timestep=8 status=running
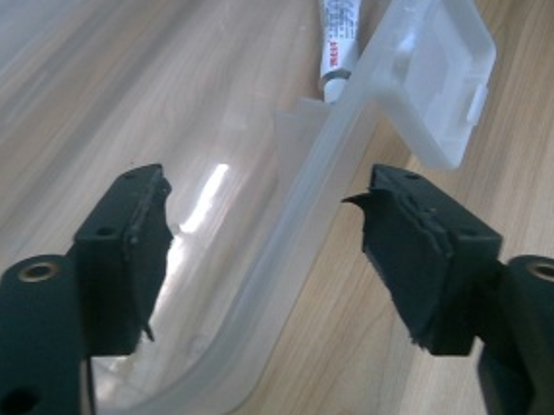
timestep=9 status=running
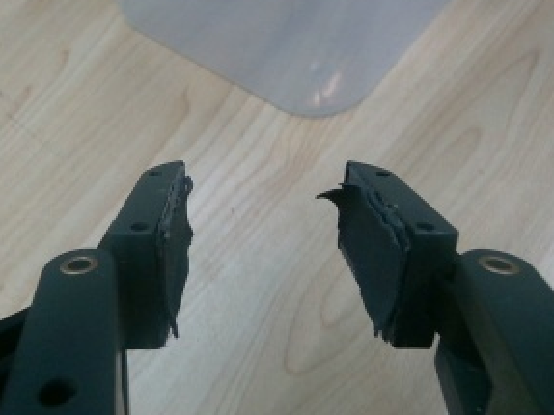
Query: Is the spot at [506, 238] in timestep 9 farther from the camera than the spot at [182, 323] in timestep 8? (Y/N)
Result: N.
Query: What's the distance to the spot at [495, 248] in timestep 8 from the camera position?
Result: Approximately 7.8 cm.
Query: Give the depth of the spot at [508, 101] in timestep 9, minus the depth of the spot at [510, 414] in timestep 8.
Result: 12.1 cm.
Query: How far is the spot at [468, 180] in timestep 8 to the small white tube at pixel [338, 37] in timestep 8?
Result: Approximately 10.5 cm.
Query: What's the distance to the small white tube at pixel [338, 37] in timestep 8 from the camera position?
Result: Approximately 24.2 cm.
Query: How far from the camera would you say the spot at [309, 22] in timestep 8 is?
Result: Approximately 28.1 cm.
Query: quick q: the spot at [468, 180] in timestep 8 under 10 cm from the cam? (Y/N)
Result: N.
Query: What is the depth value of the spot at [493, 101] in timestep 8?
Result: Approximately 24.2 cm.
